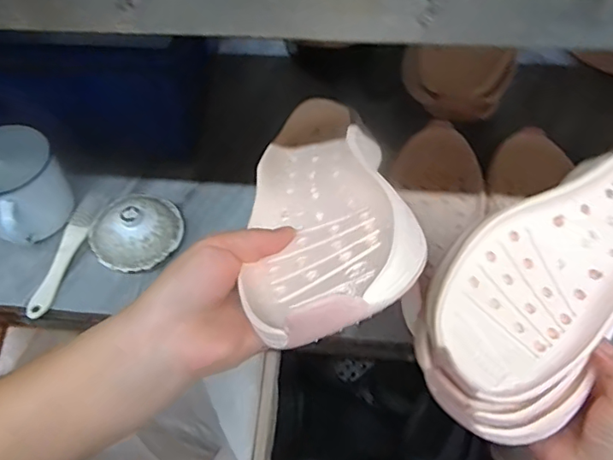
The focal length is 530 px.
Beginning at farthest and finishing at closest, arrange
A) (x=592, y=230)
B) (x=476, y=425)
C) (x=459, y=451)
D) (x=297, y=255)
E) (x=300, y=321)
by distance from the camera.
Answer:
(x=459, y=451) → (x=592, y=230) → (x=476, y=425) → (x=297, y=255) → (x=300, y=321)

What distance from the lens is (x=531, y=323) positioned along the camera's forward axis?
0.369 m

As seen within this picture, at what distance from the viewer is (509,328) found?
36.3 cm

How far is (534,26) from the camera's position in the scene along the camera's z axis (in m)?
0.239

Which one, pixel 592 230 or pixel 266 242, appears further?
pixel 592 230

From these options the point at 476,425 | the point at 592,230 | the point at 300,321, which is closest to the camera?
the point at 300,321

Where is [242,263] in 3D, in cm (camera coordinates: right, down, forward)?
(-4.0, 2.0, 31.2)

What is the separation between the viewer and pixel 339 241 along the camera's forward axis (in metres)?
0.306

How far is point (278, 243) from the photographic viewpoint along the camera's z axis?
33.0 cm

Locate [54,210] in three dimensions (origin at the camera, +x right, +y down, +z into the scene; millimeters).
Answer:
(-307, -23, 607)

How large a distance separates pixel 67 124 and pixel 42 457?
451 millimetres

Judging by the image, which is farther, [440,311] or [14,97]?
[14,97]

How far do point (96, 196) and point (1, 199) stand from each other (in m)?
0.115

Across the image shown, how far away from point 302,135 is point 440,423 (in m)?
0.662

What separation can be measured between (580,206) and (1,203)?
521 mm

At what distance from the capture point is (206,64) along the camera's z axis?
0.726 meters

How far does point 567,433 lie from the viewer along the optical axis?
399 mm

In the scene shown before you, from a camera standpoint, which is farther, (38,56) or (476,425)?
(38,56)

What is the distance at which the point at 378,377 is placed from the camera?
38.62 inches

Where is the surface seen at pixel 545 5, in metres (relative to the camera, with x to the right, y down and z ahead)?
(0.098, -0.094, 0.231)

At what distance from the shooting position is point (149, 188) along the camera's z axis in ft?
2.079

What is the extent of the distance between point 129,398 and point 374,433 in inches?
30.28

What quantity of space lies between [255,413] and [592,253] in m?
0.647
